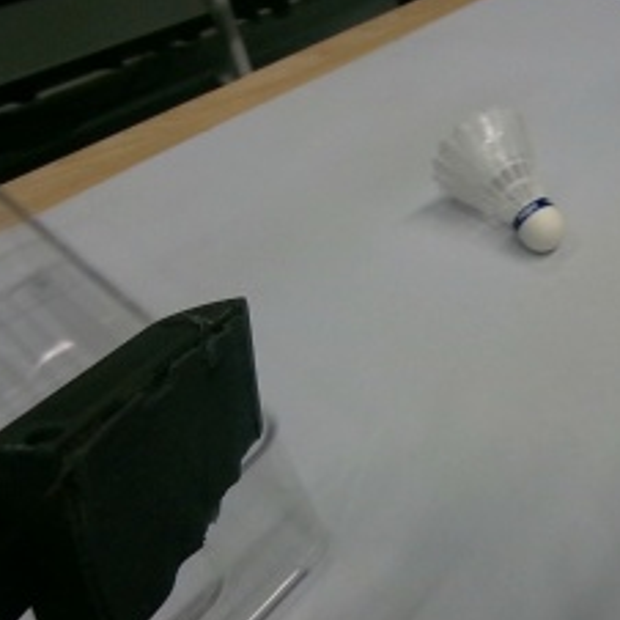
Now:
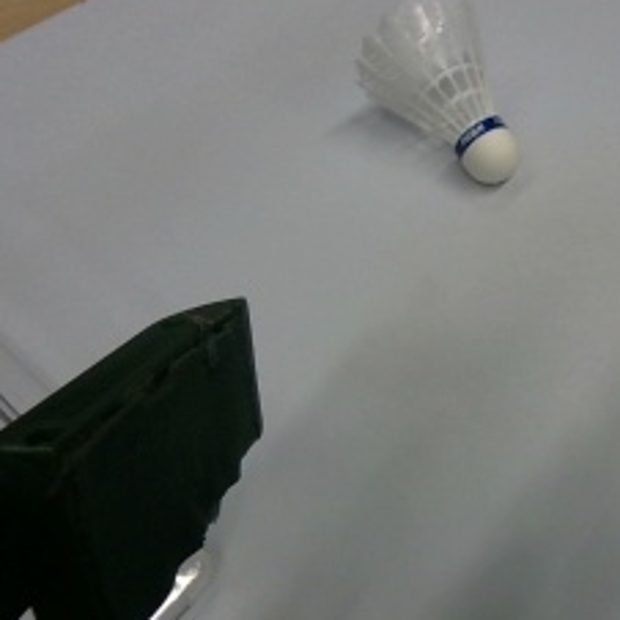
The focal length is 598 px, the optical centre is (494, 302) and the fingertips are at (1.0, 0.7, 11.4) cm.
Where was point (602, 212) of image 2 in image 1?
out of view
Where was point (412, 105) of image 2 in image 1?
[478, 192]
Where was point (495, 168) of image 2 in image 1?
[546, 239]
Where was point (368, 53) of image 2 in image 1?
[444, 152]
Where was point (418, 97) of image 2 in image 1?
[483, 185]
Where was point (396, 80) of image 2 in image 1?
[465, 173]
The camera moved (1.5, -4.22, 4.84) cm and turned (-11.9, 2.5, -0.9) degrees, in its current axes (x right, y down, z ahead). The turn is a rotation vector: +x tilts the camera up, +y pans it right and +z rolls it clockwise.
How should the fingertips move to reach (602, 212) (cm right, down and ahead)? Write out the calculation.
Same point in image 1: out of view, so can't triangulate
Depth ≈ 26.7 cm
Right of the camera = (x − centre x) × depth ÷ focal length = (602 − 494) × 26.7 ÷ 598 = 4.8 cm
Down from the camera = (y − centre y) × depth ÷ focal length = (212 − 302) × 26.7 ÷ 598 = -4.0 cm
From the fingertips = (right, down, depth) − fingertips = (4.8, -4.0, 26.7) − (1.0, 0.7, 11.4) = (3.8, -4.7, 15.3) cm
Would the fingertips close on that exact spot? no
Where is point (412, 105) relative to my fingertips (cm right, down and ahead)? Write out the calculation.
Same point in image 1: (478, 192)
Lens distortion: small
With the camera's turn undone = (478, 192) rotated by (11.9, -2.5, 0.9) degrees = (453, 56)
Disparity in y = 56 − 105 = -49 px
Pixels from centre = 56 − 302 = -246 px
Depth = (focal length × move down − pixels from centre × move ahead) ÷ disparity = (598 × (-4.22) − (-246) × 4.84) ÷ (-49) = (-2523.56 − (-1190.64)) ÷ (-49) = -1332.92 ÷ (-49) = 27.2 cm
Right of the camera = (x − centre x) × depth ÷ focal length = (412 − 494) × 27.2 ÷ 598 = -3.7 cm
Down from the camera = (y − centre y) × depth ÷ focal length = (105 − 302) × 27.2 ÷ 598 = -9.0 cm
From the fingertips = (right, down, depth) − fingertips = (-3.7, -9.0, 27.2) − (1.0, 0.7, 11.4) = (-4.7, -9.7, 15.8) cm
Would the fingertips close on that exact spot? no
